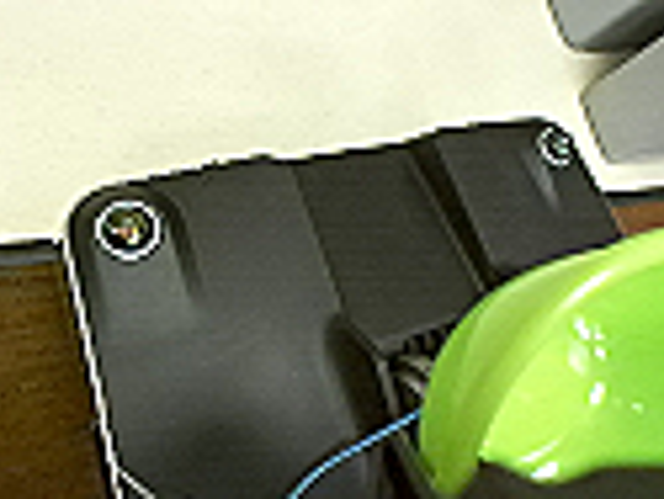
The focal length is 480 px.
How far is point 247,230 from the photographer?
1.559 feet

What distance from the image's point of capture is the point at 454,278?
21.61 inches

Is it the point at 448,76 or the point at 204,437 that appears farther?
the point at 448,76

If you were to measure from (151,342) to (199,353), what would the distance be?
4.2 centimetres

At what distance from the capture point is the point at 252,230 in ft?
1.564

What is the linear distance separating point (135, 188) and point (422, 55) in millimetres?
596

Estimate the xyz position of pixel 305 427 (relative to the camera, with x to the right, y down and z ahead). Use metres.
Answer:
(-0.023, 0.154, 0.417)

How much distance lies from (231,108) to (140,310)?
465 mm

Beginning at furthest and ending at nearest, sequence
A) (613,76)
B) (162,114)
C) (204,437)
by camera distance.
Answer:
(613,76), (162,114), (204,437)

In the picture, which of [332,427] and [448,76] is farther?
[448,76]

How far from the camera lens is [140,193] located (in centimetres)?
45.3

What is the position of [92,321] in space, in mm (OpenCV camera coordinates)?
(-203, 61, 411)

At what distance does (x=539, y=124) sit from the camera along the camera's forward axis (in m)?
0.643

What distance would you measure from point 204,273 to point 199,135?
0.380 metres

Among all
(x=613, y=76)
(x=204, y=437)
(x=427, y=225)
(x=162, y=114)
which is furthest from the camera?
(x=613, y=76)

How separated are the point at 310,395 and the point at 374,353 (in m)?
0.069

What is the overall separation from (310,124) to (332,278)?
0.380 meters

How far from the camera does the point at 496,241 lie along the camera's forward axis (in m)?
0.560

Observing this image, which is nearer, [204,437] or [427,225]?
[204,437]

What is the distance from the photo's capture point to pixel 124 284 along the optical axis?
0.428m

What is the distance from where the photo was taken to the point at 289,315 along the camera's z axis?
17.85 inches

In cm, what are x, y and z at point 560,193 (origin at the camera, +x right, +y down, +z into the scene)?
(29.5, -7.2, 62.1)

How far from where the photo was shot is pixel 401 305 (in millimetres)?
516
